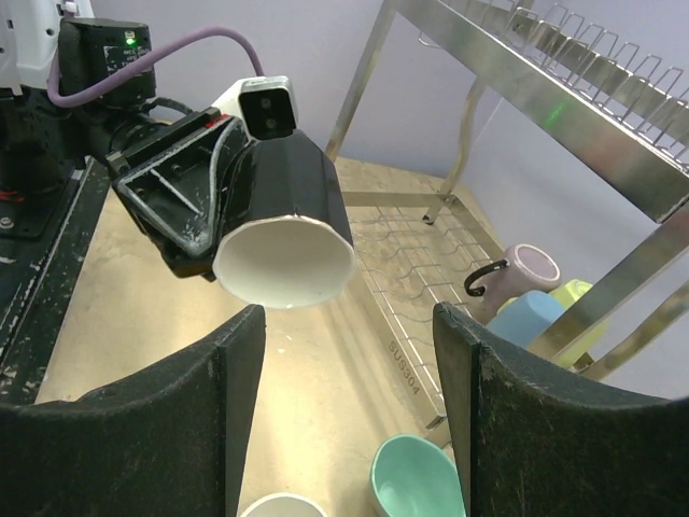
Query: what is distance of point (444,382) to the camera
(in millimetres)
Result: Close to 131 millimetres.
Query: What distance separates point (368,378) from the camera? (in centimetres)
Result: I'd estimate 51.6 centimetres.
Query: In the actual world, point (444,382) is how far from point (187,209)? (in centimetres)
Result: Approximately 21.0 centimetres.
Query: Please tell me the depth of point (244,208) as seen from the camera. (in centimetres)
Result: The depth is 23.4 centimetres.
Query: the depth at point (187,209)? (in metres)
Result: I'd estimate 0.274 metres.
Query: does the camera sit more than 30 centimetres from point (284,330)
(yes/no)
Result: Yes.
